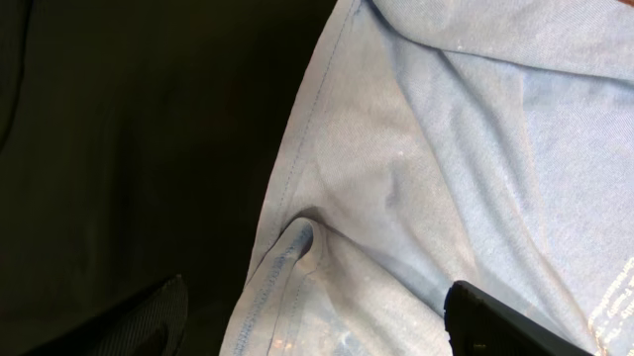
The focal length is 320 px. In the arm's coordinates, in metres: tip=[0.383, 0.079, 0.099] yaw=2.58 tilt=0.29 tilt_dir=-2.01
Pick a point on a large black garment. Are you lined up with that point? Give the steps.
Large black garment: at (149, 84)
Spot straight below the gripper: (322, 211)
Error right in the picture ≈ -0.092 m
Error up in the picture ≈ 0.070 m
Picture right, in the arm's axes = (cos(yaw), sin(yaw)) = (cos(2.58), sin(2.58)) = (-0.846, 0.533)
Picture up, in the arm's axes = (-sin(yaw), cos(yaw)) = (-0.533, -0.846)
Move = error right · picture right + error up · picture up = -0.092 · (-0.846, 0.533) + 0.070 · (-0.533, -0.846) = (0.041, -0.108) m
New position = tip + move = (0.383, 0.079) + (0.041, -0.108) = (0.424, -0.029) m
Length of the move = √(0.041² + (-0.108)²) = 0.116 m
Lined up (within 0.02 m)? 0.116 ≥ 0.02, so no
